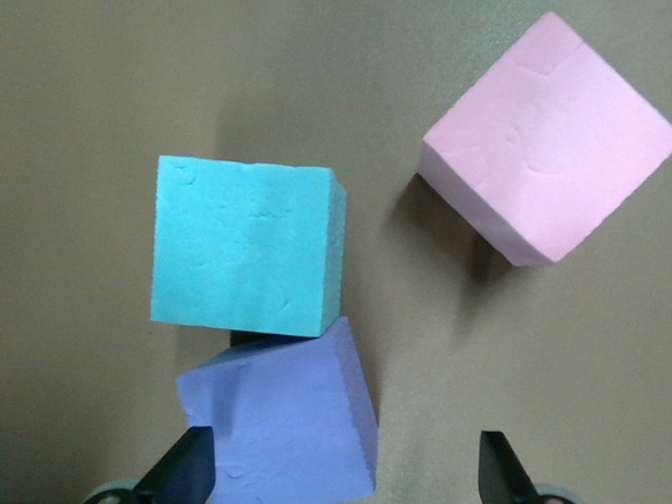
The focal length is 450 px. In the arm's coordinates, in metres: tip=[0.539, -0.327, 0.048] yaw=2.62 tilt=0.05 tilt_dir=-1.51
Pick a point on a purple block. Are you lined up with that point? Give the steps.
Purple block: at (287, 424)
Spot straight below the gripper: (348, 453)
Offset right in the picture ≈ -0.021 m
Offset up in the picture ≈ 0.012 m
Picture right, in the arm's axes = (cos(yaw), sin(yaw)) = (cos(2.62), sin(2.62)) = (-0.867, 0.498)
Picture up, in the arm's axes = (-sin(yaw), cos(yaw)) = (-0.498, -0.867)
Move = offset right · picture right + offset up · picture up = -0.021 · (-0.867, 0.498) + 0.012 · (-0.498, -0.867) = (0.012, -0.021) m
Target = tip + move = (0.539, -0.327) + (0.012, -0.021) = (0.551, -0.348) m
Distance to move = √(0.012² + (-0.021)²) = 0.024 m
Lined up (within 0.02 m)? 0.024 ≥ 0.02, so no
